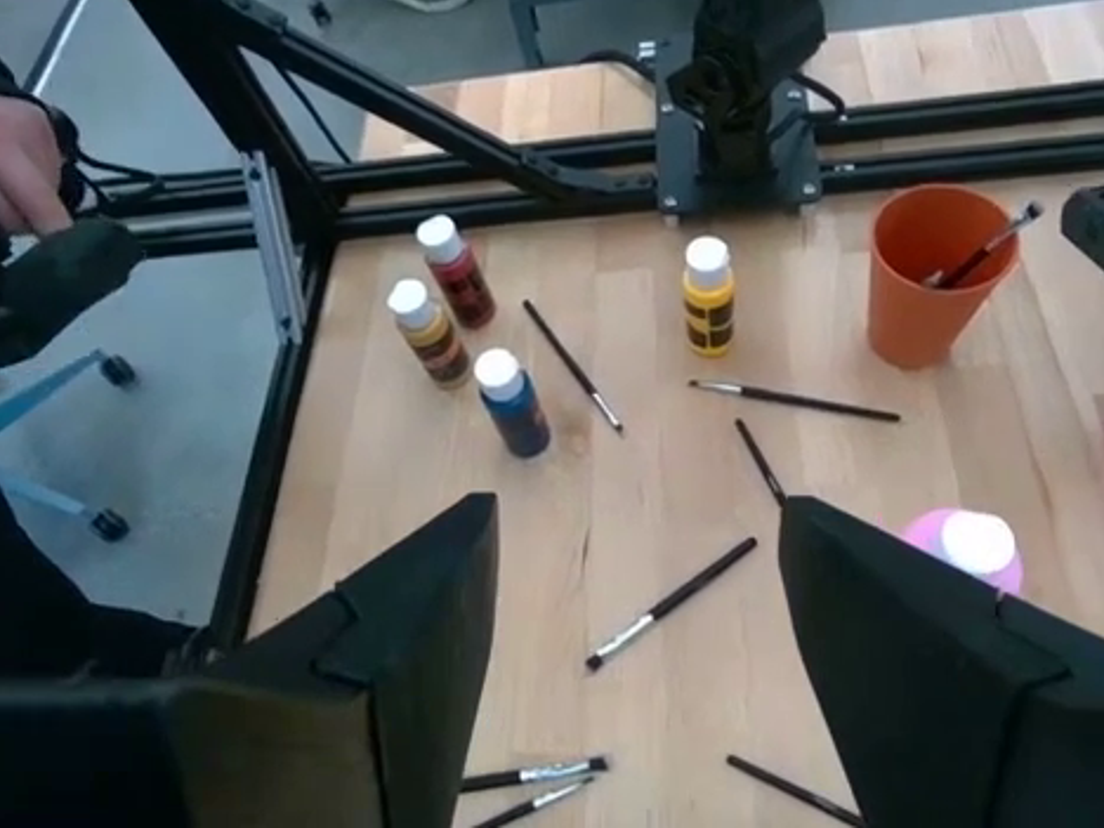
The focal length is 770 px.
| required jaw opening for the cup at (940,222) | 79mm |
| the cup at (940,222) tip-to-tip length | 113mm |
